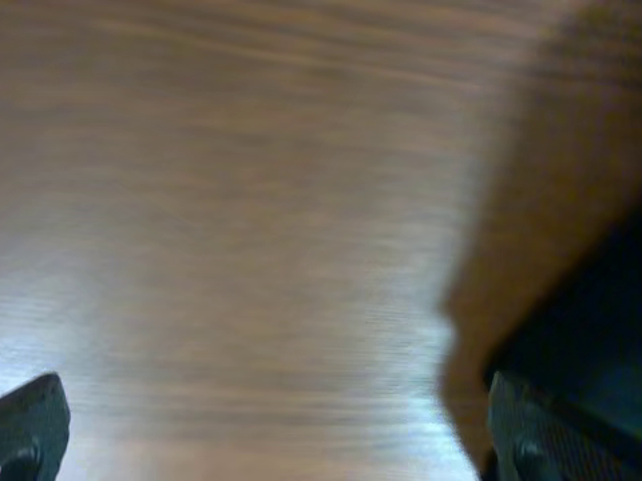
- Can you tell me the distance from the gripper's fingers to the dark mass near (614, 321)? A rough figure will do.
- 169 millimetres
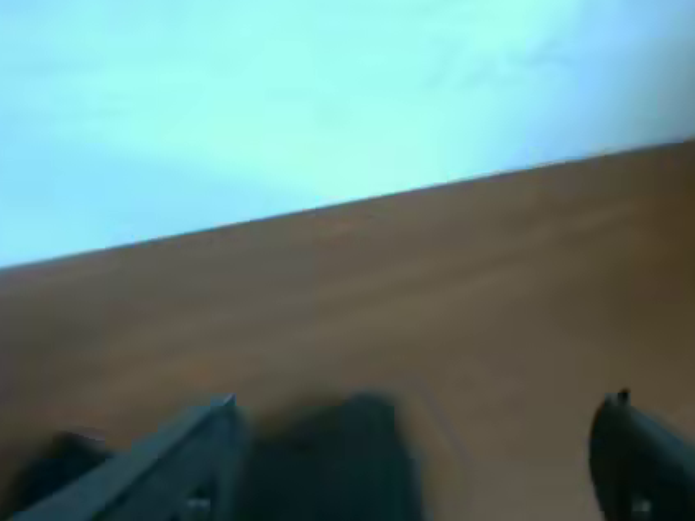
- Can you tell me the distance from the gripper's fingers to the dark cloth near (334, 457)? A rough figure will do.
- 281 millimetres
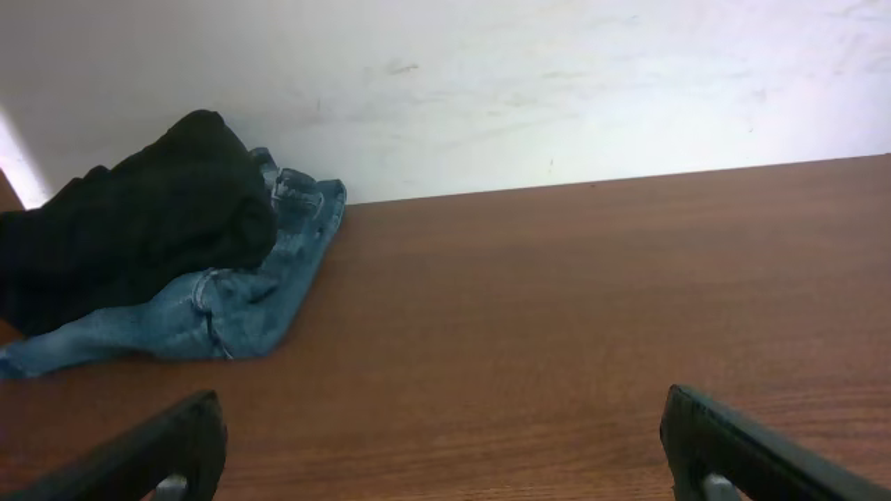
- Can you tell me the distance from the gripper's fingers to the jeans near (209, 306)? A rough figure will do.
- 301 millimetres
